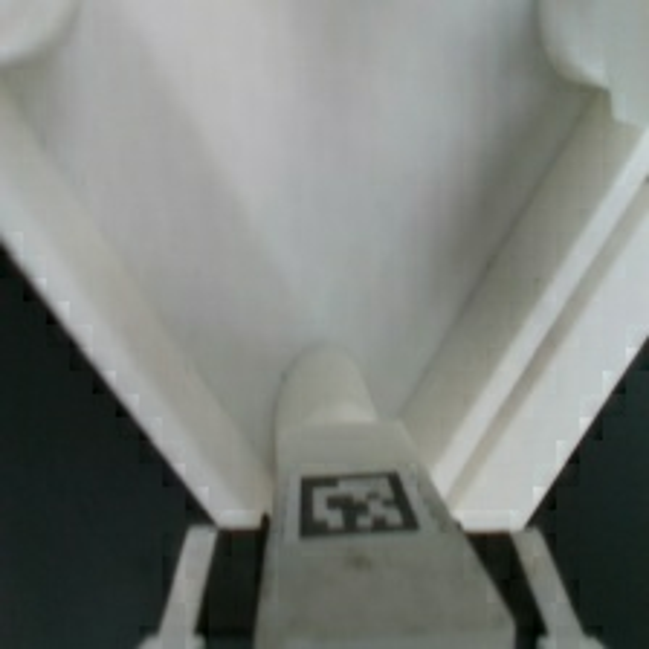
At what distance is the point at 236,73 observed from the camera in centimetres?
13.4

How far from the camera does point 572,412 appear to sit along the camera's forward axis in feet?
0.458

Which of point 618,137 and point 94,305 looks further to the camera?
point 618,137

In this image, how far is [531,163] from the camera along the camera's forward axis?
0.154m

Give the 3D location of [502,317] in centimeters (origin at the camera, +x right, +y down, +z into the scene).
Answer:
(5.3, 0.0, 14.0)

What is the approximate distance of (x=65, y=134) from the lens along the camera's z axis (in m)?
0.129

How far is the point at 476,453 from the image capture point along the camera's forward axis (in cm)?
13.7

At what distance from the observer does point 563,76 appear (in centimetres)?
14.9

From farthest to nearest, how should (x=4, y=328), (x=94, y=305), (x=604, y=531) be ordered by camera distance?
(x=604, y=531) → (x=4, y=328) → (x=94, y=305)

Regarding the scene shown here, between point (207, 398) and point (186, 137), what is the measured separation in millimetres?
45

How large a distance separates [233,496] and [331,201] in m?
0.059

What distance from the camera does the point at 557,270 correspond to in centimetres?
13.3

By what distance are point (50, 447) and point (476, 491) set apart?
132 mm

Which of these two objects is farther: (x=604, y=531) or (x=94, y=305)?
(x=604, y=531)

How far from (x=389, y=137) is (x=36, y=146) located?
102 mm

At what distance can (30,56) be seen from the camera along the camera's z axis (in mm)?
124

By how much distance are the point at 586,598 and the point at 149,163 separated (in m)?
0.189

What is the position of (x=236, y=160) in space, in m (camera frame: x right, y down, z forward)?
(-0.028, -0.027, 0.137)

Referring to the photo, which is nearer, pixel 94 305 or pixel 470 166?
pixel 94 305

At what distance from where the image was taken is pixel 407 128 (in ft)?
0.474

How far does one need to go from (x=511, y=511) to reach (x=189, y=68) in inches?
4.79

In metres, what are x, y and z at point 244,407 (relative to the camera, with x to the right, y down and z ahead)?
(-0.028, 0.016, 0.150)

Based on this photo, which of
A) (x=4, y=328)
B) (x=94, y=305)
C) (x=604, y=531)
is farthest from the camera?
(x=604, y=531)
